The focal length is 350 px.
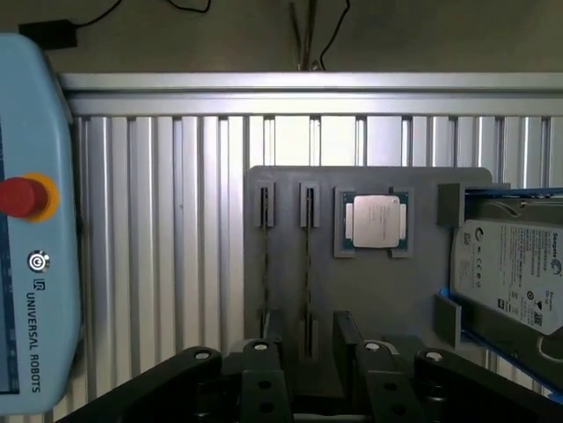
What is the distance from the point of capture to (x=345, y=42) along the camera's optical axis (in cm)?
111.4

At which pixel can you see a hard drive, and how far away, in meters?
[510, 273], 0.212 meters

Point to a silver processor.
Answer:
(376,219)

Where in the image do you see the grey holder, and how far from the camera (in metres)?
(290, 300), 0.294 metres

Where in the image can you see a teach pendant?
[35, 230]

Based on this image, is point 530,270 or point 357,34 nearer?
point 530,270

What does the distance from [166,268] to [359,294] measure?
0.556 feet

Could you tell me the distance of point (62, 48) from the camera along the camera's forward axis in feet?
3.793

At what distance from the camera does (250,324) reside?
30.0 cm

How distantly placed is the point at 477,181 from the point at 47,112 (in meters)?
0.346

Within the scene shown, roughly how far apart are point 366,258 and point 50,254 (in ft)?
0.824

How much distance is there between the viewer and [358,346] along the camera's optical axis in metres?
0.109

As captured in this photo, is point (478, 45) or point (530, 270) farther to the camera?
point (478, 45)

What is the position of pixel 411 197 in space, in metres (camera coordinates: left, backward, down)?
(-0.106, -0.281, -0.014)

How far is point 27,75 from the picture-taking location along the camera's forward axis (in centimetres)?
25.9

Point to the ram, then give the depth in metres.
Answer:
[308,255], 0.290 metres

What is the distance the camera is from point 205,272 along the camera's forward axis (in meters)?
0.306

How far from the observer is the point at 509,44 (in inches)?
43.54

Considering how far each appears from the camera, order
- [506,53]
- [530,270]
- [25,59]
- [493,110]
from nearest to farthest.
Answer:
[530,270] < [25,59] < [493,110] < [506,53]

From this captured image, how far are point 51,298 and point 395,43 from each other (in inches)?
46.59

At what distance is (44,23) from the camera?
3.792 ft

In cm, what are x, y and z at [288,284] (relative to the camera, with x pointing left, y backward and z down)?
(-0.6, -29.4, 5.8)
